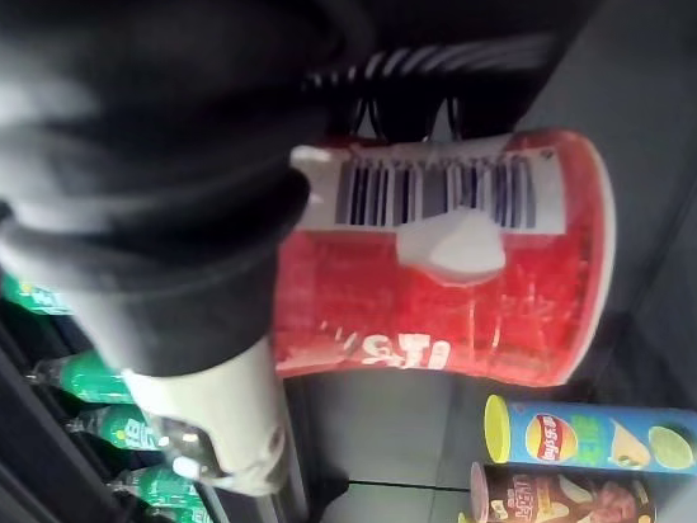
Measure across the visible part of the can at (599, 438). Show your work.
Physical size ≈ 5.3 cm
Opposite edges: (598, 467), (601, 406)
Size in the image = √((601 − 598)² + (467 − 406)²) = 61 px
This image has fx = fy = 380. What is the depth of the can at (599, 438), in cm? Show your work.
Distance from the camera = focal length × physical size / size in the image = 380 × 5.3 / 61 = 33.0 cm
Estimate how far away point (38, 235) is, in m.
0.05
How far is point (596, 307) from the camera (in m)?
0.08
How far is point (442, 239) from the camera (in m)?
0.08
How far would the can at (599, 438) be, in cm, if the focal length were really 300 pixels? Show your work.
Distance from the camera = focal length × physical size / size in the image = 300 × 5.3 / 61 = 26.1 cm
